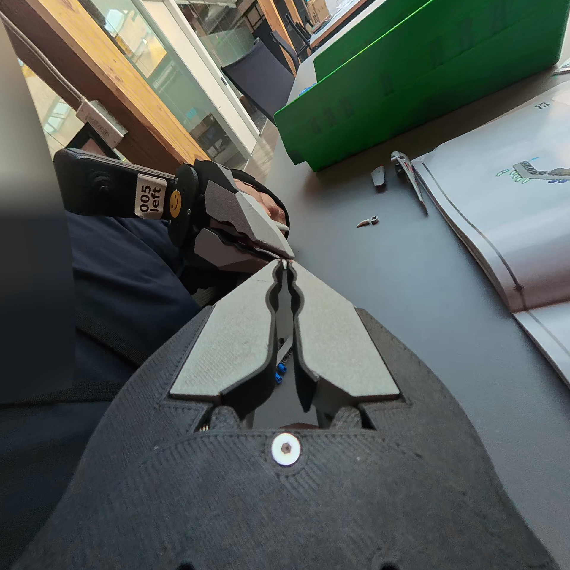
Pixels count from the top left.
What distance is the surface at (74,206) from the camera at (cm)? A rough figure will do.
17 cm
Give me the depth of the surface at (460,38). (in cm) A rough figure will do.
22 cm
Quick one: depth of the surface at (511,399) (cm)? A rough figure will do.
11 cm
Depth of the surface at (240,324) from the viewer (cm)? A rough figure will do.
9 cm
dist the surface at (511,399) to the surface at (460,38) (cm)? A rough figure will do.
31 cm
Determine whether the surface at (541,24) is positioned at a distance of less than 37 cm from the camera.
yes
